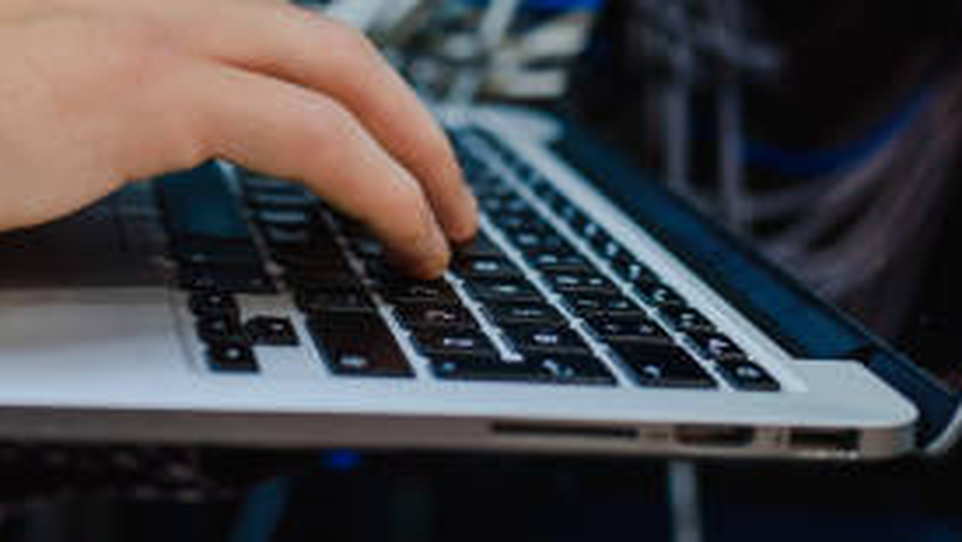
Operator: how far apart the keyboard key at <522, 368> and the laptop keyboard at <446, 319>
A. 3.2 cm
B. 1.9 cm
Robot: A
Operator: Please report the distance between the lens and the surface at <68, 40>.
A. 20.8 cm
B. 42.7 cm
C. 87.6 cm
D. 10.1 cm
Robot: B
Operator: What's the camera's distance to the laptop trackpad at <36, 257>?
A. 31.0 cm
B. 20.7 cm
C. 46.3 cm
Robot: C
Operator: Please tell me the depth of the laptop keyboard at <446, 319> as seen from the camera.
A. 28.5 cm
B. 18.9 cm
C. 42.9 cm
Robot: C
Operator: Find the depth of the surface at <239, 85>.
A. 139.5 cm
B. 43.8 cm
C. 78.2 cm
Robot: B
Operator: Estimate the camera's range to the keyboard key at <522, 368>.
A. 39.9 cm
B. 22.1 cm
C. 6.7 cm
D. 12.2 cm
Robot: A
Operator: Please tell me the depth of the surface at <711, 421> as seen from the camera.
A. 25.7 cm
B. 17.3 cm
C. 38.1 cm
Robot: C
